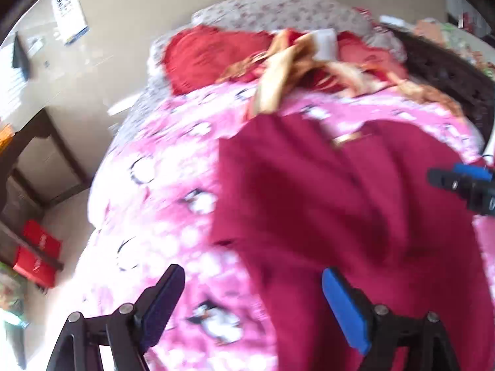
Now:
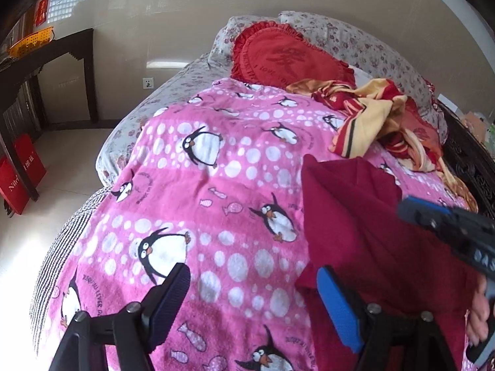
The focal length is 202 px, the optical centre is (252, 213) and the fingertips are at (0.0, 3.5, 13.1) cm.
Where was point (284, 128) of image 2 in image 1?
[201, 123]
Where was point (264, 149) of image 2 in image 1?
[182, 150]
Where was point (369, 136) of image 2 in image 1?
[275, 88]
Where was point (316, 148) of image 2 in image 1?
[229, 125]
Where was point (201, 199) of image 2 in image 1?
[144, 209]
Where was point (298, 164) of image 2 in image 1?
[211, 147]
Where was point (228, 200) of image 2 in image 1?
[160, 202]
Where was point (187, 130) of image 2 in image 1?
[129, 163]
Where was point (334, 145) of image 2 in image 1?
[245, 115]
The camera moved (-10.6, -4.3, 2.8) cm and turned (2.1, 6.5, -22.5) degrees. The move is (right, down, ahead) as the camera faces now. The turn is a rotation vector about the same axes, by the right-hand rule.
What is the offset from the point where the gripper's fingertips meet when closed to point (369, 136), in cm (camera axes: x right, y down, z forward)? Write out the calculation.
Match in image 1: (275, 88)
Lens distortion: too large to triangulate
Depth by eye ≈ 25.7 cm
Right of the camera ≈ 18.0 cm
Down from the camera ≈ -11.9 cm
Offset = (right, down, depth) - fingertips = (18.0, -11.9, 25.7) - (0.0, 3.5, 13.1) = (18.0, -15.4, 12.6) cm
Would the fingertips close on that exact spot? no
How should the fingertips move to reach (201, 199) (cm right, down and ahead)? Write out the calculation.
Match in image 1: (144, 209)
Lens distortion: too large to triangulate
Depth by eye ≈ 19.8 cm
Right of the camera = (x - centre x) × depth / focal length = (201 - 252) × 19.8 / 202 = -5.0 cm
Down from the camera = (y - centre y) × depth / focal length = (199 - 213) × 19.8 / 202 = -1.4 cm
Offset = (right, down, depth) - fingertips = (-5.0, -1.4, 19.8) - (0.0, 3.5, 13.1) = (-5.0, -4.9, 6.7) cm
Would the fingertips close on that exact spot? no
